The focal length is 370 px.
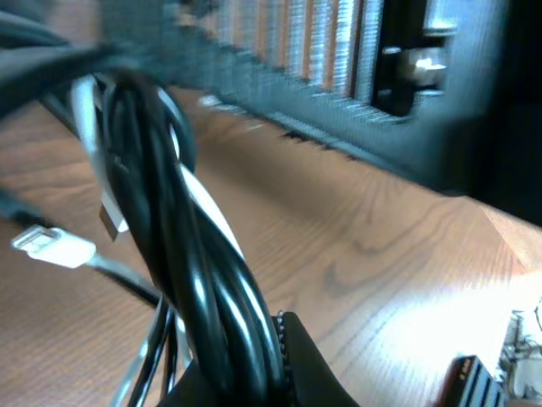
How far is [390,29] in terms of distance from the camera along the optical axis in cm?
6.7

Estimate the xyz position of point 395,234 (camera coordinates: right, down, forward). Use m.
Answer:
(0.175, 0.044, 0.522)

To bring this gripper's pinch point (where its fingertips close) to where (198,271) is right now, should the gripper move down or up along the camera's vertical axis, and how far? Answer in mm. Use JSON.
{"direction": "up", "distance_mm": 21}

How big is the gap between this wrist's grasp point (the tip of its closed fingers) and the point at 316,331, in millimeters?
289

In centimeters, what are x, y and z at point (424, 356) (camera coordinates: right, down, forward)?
(18.3, 18.3, 44.2)

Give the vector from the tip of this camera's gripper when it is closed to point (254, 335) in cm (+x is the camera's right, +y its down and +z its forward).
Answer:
(0.1, -0.8, -2.4)

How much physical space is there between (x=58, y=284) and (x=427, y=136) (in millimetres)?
265

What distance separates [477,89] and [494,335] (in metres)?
0.619

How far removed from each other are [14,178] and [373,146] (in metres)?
0.286

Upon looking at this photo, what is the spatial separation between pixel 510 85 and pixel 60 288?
10.88 inches

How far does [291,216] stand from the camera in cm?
41.6

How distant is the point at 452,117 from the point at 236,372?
6.0 centimetres

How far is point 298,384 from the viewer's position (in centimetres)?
6.2

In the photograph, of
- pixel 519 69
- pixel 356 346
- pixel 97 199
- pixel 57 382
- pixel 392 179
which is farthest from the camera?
pixel 392 179

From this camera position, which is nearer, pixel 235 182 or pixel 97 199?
pixel 97 199

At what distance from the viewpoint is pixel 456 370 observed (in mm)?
468

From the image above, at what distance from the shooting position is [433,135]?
6.5 cm

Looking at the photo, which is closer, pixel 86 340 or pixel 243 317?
pixel 243 317

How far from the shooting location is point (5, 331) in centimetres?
22.1

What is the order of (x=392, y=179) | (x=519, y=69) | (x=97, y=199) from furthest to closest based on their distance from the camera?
(x=392, y=179) → (x=97, y=199) → (x=519, y=69)

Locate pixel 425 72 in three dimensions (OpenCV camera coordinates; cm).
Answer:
(2.7, -2.3, 6.4)

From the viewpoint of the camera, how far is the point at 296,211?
0.424m

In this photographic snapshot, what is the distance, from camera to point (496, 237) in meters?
0.721

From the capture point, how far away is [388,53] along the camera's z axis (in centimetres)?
6.8

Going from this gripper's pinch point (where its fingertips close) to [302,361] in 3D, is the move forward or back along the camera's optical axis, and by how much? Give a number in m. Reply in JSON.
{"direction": "back", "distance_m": 0.026}

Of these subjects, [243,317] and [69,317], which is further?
[69,317]

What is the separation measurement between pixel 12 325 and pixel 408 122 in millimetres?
263
